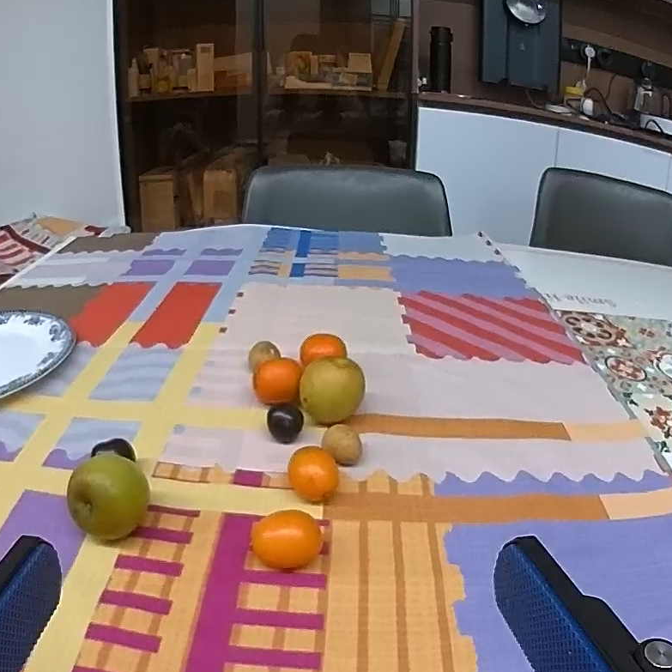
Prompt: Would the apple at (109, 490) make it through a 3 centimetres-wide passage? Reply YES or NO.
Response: NO

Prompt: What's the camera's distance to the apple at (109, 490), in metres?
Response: It's about 0.272 metres away.

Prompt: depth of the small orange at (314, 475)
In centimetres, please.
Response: Its depth is about 31.1 centimetres.

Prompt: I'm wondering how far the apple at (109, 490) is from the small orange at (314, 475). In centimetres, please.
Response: ~11.9 centimetres

